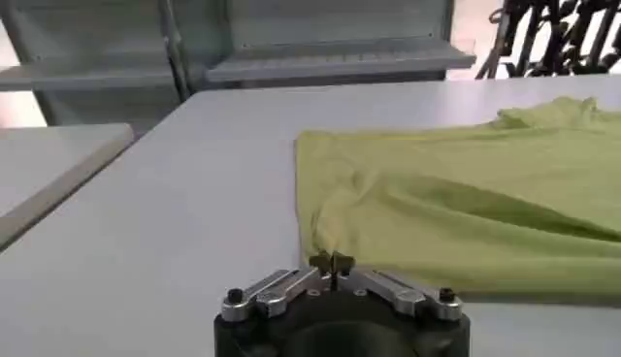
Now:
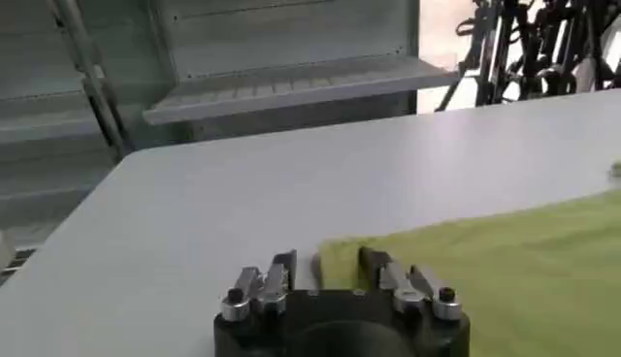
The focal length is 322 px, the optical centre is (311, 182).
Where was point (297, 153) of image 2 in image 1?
[305, 99]
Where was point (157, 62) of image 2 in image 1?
[220, 31]
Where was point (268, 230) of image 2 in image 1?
[273, 133]
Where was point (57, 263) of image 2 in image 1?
[160, 138]
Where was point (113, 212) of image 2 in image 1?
[188, 120]
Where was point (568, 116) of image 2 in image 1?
[510, 91]
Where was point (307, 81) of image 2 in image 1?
[341, 56]
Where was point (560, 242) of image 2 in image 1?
[429, 147]
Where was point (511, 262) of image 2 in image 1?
[395, 152]
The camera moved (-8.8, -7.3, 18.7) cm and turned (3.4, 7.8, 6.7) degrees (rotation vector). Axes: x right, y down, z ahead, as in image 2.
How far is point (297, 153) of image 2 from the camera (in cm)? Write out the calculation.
Same point in image 1: (305, 99)
Lens distortion: small
Corrected for the turn = (305, 99) rotated by (-3.4, -7.8, -6.7) degrees = (253, 122)
Disparity in x = 253 − 297 = -44 px
Pixels from centre = 253 − 311 = -58 px
Depth = (focal length × move right − pixels from centre × move ahead) / disparity = (322 × (-8.8) − (-58) × 18.7) / (-44) = (-2833.6 − (-1084.6)) / (-44) = -1749 / (-44) = 39.8 cm
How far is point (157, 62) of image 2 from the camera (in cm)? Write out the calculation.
Same point in image 1: (220, 31)
Lens distortion: small
Corrected for the turn = (220, 31) rotated by (-3.4, -7.8, -6.7) degrees = (157, 61)
Disparity in y = 61 − 62 = -1 px, too small to triangulate
Depth by eye ≈ 108.3 cm
